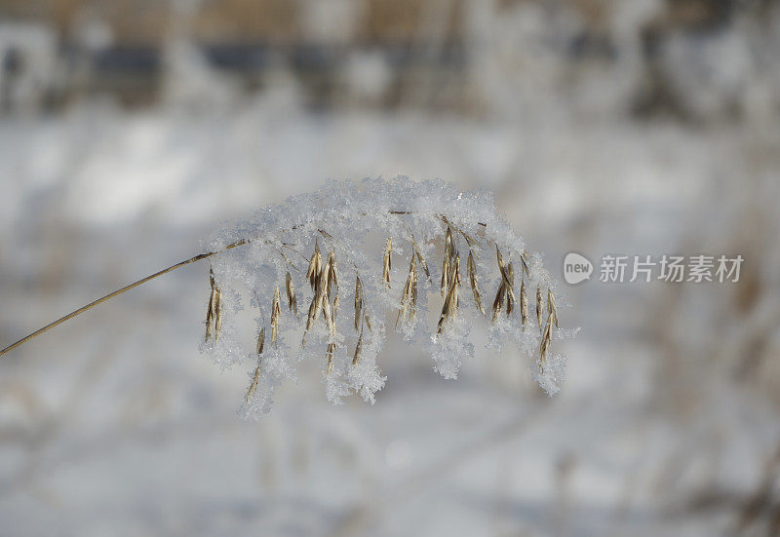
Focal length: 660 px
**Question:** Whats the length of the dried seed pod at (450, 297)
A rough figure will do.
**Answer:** 21 millimetres

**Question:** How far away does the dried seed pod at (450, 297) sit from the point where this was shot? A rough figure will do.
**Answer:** 181 millimetres

